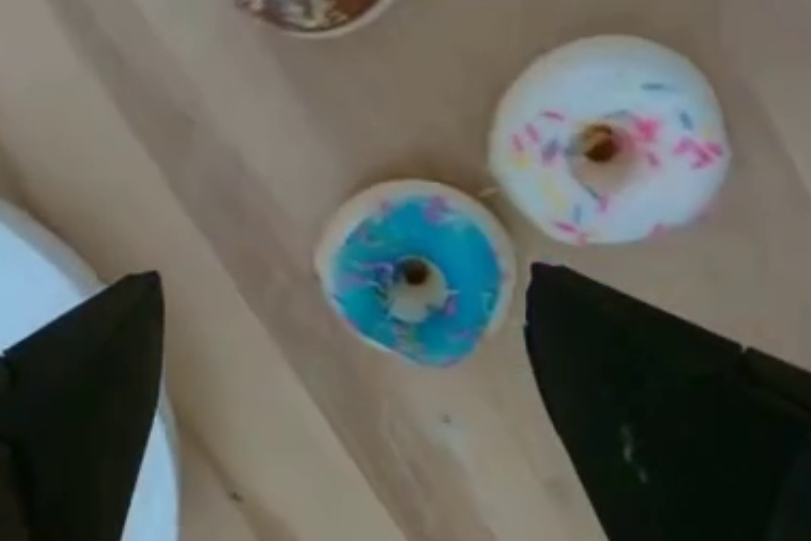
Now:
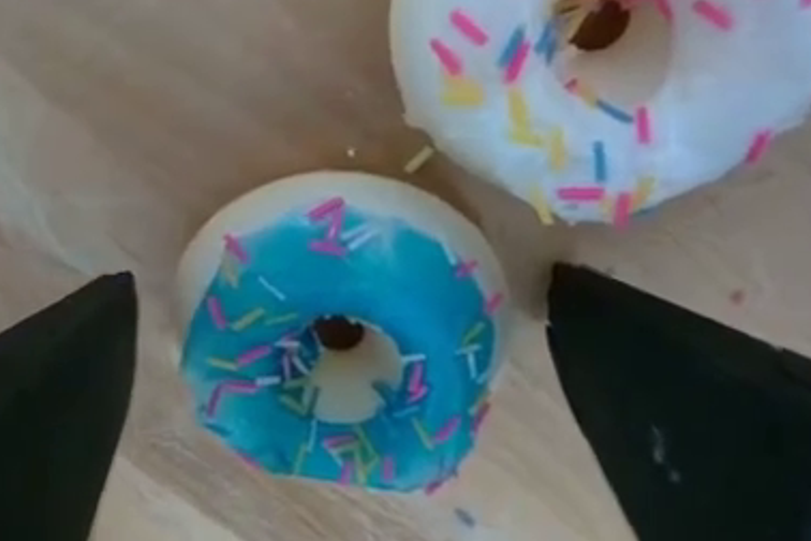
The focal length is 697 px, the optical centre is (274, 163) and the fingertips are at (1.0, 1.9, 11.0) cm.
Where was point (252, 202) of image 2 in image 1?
[394, 186]
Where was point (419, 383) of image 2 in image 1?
[452, 307]
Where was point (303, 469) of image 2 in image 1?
[375, 335]
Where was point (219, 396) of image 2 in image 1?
[347, 282]
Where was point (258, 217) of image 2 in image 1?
[396, 194]
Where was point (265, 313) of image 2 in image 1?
[388, 243]
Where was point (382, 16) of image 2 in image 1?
[491, 112]
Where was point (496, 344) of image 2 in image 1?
[500, 298]
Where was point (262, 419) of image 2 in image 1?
[363, 303]
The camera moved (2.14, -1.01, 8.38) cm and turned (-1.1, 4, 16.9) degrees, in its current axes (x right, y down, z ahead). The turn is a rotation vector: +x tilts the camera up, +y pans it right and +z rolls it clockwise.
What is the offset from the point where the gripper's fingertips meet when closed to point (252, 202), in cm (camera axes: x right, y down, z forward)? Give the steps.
Same point in image 1: (394, 186)
Lens distortion: small
Corrected for the turn = (394, 186) rotated by (1.1, -4, -16.9) degrees = (345, 144)
Disparity in x = 345 - 252 = 93 px
Pixels from centre = 345 - 274 = 71 px
Depth = (focal length × move right - pixels from centre × move ahead) / disparity = (697 × 2.14 - 71 × 8.38) / 93 = (1491.58 - 594.98) / 93 = 896.6 / 93 = 9.6 cm
Right of the camera = (x - centre x) × depth / focal length = (252 - 274) × 9.6 / 697 = -0.3 cm
Down from the camera = (y - centre y) × depth / focal length = (202 - 163) × 9.6 / 697 = 0.5 cm
Offset = (right, down, depth) - fingertips = (-0.3, 0.5, 9.6) - (1.0, 1.9, 11.0) = (-1.3, -1.4, -1.4) cm
Would the fingertips close on that exact spot? maybe
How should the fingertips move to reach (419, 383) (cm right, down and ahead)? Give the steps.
Same point in image 1: (452, 307)
Lens distortion: small
Corrected for the turn = (452, 307) rotated by (1.1, -4, -16.9) degrees = (433, 241)
Disparity in y = 241 - 383 = -142 px
Pixels from centre = 241 - 163 = 78 px
Depth = (focal length × move down - pixels from centre × move ahead) / disparity = (697 × (-1.01) - 78 × 8.38) / (-142) = (-703.97 - 653.64) / (-142) = -1357.61 / (-142) = 9.6 cm
Right of the camera = (x - centre x) × depth / focal length = (419 - 274) × 9.6 / 697 = 2.0 cm
Down from the camera = (y - centre y) × depth / focal length = (383 - 163) × 9.6 / 697 = 3.0 cm
Offset = (right, down, depth) - fingertips = (2.0, 3.0, 9.6) - (1.0, 1.9, 11.0) = (1.0, 1.1, -1.4) cm
Would the fingertips close on that exact spot? yes
